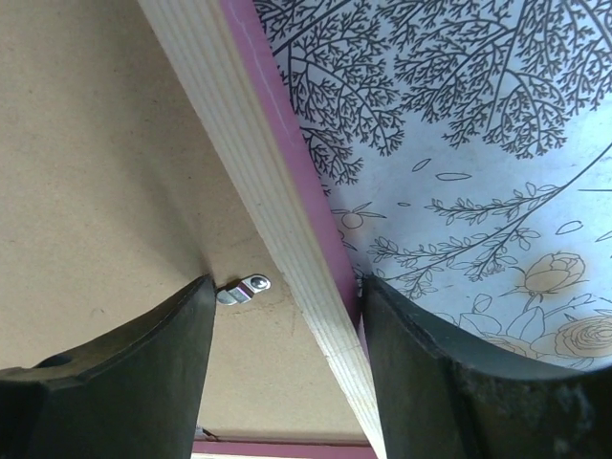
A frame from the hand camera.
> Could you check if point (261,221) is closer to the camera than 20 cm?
yep
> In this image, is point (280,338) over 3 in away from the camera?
yep
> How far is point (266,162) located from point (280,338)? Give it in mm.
88 mm
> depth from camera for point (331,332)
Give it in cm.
14.4 cm
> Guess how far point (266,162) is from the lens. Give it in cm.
10.6 cm
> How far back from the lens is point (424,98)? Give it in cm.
10.4 cm
